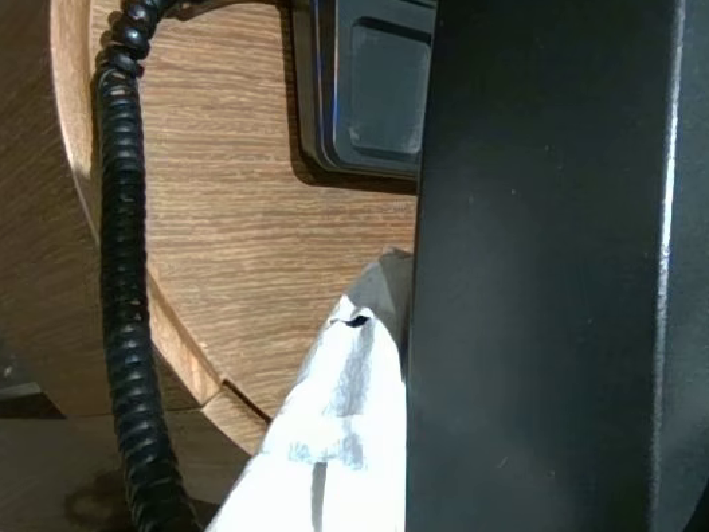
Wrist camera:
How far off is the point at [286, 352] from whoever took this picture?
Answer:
Maybe 377 millimeters.
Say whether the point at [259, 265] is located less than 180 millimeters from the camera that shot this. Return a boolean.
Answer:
false
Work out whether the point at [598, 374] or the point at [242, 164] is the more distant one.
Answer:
Probably the point at [242, 164].
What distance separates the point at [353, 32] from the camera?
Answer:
About 377 millimeters from the camera.
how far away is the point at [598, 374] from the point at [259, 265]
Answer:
They're about 297 millimeters apart.
